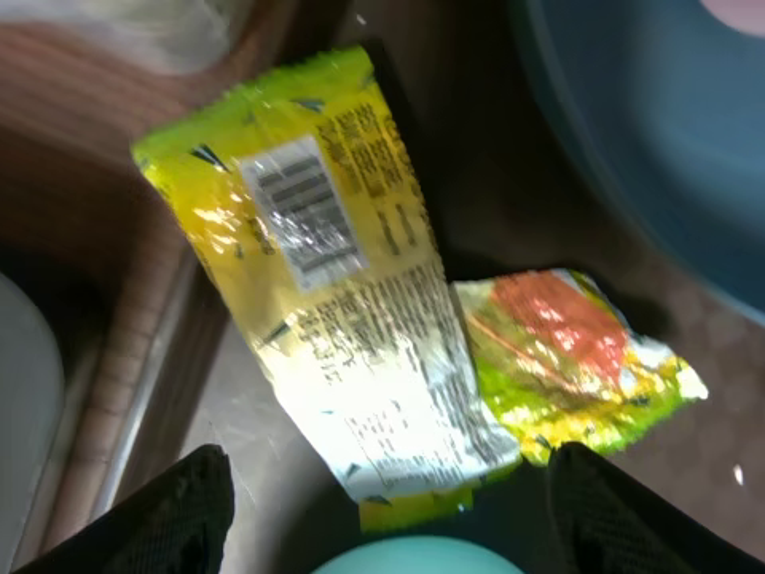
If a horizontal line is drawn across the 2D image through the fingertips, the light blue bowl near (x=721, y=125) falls above it.
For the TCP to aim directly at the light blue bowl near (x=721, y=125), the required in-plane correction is 95 mm to the right and 50 mm up.
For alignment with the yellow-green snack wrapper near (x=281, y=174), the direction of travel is left.
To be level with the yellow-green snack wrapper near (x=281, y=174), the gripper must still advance 40 mm.
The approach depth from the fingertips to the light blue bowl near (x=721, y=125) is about 80 mm.
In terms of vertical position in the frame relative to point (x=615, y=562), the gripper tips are further up.
